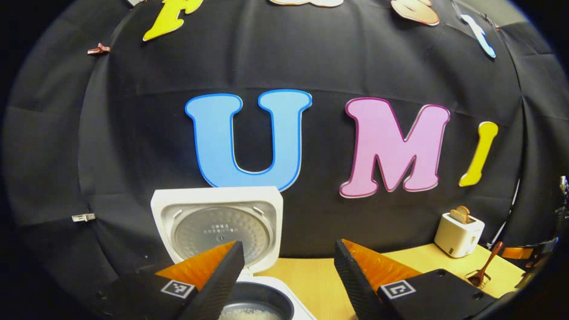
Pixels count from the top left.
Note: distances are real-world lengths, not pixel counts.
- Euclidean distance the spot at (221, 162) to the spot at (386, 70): 21 inches
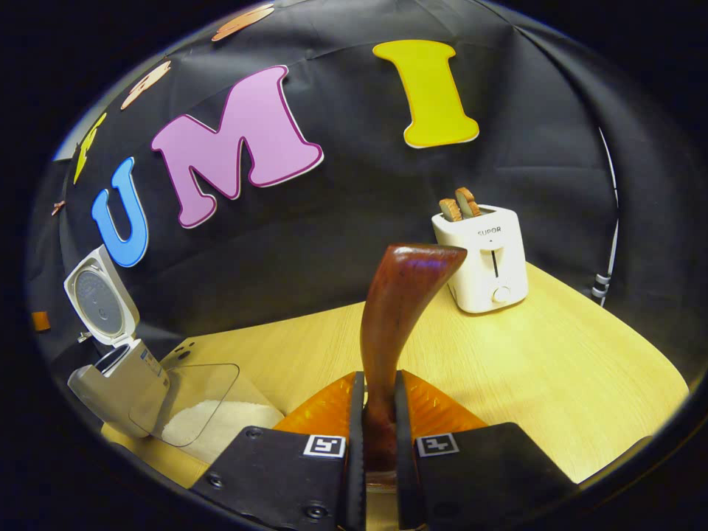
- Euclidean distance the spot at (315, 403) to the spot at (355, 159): 17 inches
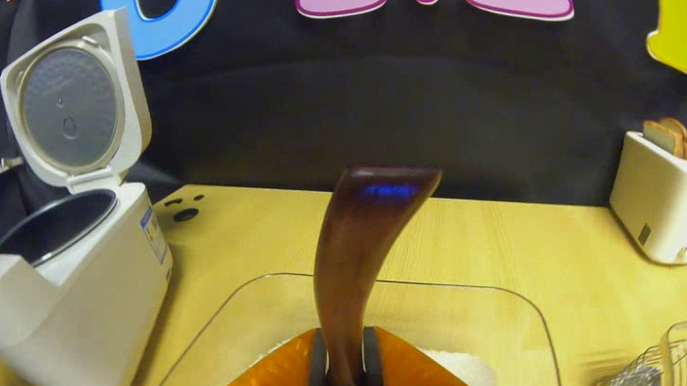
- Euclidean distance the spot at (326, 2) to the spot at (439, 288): 17 inches
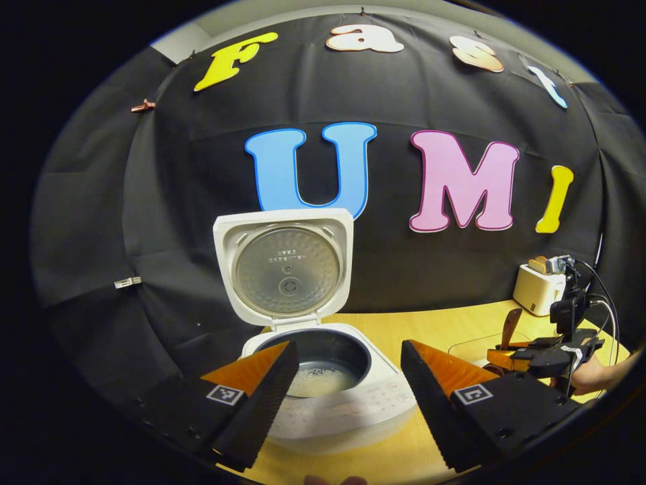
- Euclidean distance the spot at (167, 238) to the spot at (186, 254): 4 inches
